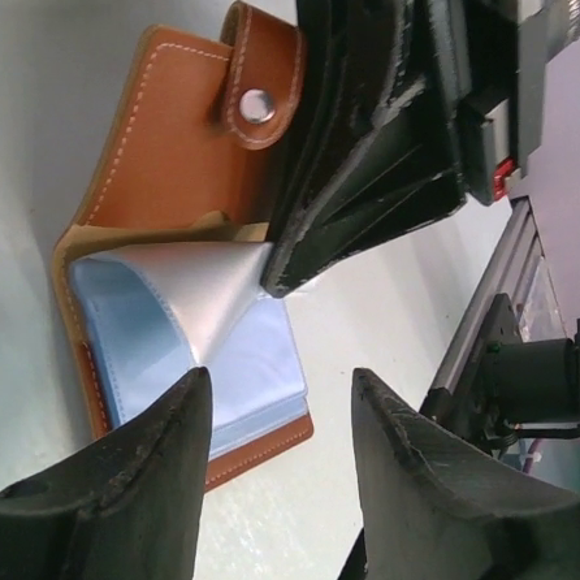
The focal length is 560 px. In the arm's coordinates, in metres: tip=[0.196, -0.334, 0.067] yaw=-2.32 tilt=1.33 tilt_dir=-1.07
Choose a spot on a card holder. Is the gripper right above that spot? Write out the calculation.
Card holder: pixel (181, 189)
Where the gripper would land: (138, 400)
Offset right in the picture ≈ -0.014 m, ignoring height (the point only appears right of the landing spot because of the viewpoint)
Offset up in the picture ≈ 0.061 m
Picture right, in the arm's axes = (cos(yaw), sin(yaw)) = (cos(-2.32), sin(-2.32)) = (-0.681, -0.732)
Picture up, in the arm's axes = (-sin(yaw), cos(yaw)) = (0.732, -0.681)
Move = offset right * picture right + offset up * picture up = -0.014 * (-0.681, -0.732) + 0.061 * (0.732, -0.681) = (0.054, -0.031) m
Target = tip + move = (0.196, -0.334) + (0.054, -0.031) = (0.250, -0.365) m
Distance to move = sqrt(0.054^2 + (-0.031)^2) = 0.062 m
Lined up (within 0.02 m)? 0.062 >= 0.02, so no
